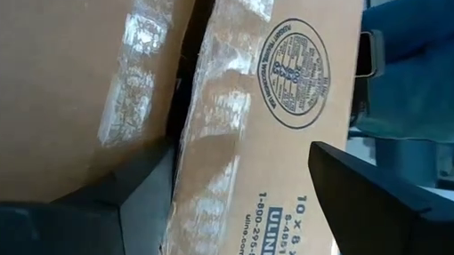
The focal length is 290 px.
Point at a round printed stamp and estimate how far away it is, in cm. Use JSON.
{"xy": [295, 79], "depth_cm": 14.5}
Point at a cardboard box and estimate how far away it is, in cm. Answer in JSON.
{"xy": [272, 90], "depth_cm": 13.4}
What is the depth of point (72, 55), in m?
0.087
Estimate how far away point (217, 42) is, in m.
0.114
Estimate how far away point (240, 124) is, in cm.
12.2
